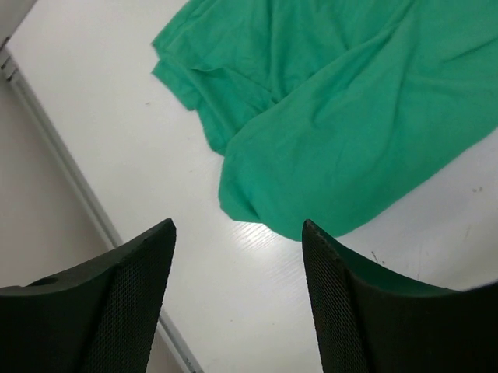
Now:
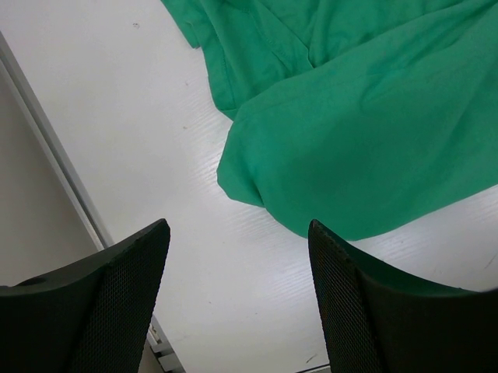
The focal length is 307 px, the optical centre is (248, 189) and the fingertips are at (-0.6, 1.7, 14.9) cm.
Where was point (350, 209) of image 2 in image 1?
[329, 208]
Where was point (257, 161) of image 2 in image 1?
[249, 184]
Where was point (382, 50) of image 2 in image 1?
[321, 80]
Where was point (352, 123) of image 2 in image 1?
[310, 137]
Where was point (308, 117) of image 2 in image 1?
[277, 140]
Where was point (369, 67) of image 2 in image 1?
[313, 93]
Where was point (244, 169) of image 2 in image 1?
[240, 192]
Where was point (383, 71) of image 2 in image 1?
[327, 95]
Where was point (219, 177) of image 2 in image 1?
[221, 202]
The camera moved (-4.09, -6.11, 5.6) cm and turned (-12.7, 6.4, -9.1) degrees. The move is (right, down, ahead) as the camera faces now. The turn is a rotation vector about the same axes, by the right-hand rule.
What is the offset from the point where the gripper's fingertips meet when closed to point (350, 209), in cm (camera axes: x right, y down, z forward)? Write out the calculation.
Match in image 1: (329, 208)
Lens distortion: small
Without the rotation = (329, 208) rotated by (12.7, -6.4, 9.1) degrees = (295, 150)
Shift in y = 150 - 209 = -59 px
Pixels from centre = 150 - 189 = -39 px
Depth = (focal length × move down - pixels from centre × move ahead) / shift = (307 × (-6.11) - (-39) × 5.6) / (-59) = (-1875.77 - (-218.4)) / (-59) = -1657.37 / (-59) = 28.1 cm
Right of the camera = (x - centre x) × depth / focal length = (350 - 248) × 28.1 / 307 = 9.3 cm
Down from the camera = (y - centre y) × depth / focal length = (209 - 189) × 28.1 / 307 = 1.8 cm
From the fingertips = (right, down, depth) - fingertips = (9.3, 1.8, 28.1) - (-0.6, 1.7, 14.9) = (9.9, 0.1, 13.2) cm
Between the fingers? no
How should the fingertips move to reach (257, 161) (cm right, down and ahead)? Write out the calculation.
Match in image 1: (249, 184)
Lens distortion: small
Without the rotation = (249, 184) rotated by (12.7, -6.4, 9.1) degrees = (220, 112)
Shift in y = 112 - 161 = -49 px
Pixels from centre = 112 - 189 = -77 px
Depth = (focal length × move down - pixels from centre × move ahead) / shift = (307 × (-6.11) - (-77) × 5.6) / (-49) = (-1875.77 - (-431.2)) / (-49) = -1444.57 / (-49) = 29.5 cm
Right of the camera = (x - centre x) × depth / focal length = (257 - 248) × 29.5 / 307 = 0.9 cm
Down from the camera = (y - centre y) × depth / focal length = (161 - 189) × 29.5 / 307 = -2.7 cm
From the fingertips = (right, down, depth) - fingertips = (0.9, -2.7, 29.5) - (-0.6, 1.7, 14.9) = (1.5, -4.4, 14.6) cm
Between the fingers? no
